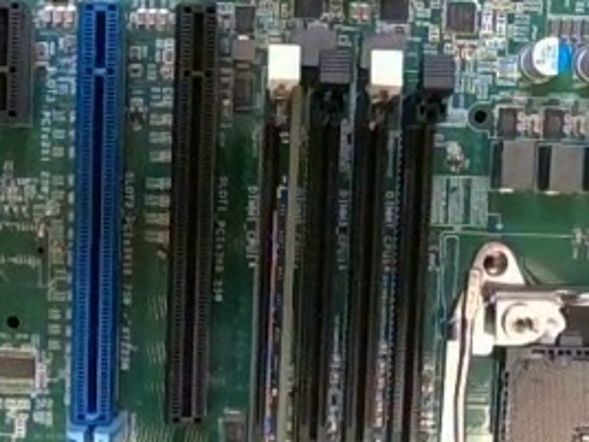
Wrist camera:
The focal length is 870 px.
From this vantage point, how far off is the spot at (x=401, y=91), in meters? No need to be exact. 0.19
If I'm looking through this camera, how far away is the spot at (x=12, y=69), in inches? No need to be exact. 7
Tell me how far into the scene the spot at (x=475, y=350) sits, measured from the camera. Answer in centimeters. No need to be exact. 20
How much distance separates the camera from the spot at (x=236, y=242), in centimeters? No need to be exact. 19
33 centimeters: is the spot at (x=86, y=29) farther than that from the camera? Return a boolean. False
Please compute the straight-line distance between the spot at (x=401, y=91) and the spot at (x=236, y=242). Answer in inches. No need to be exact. 2
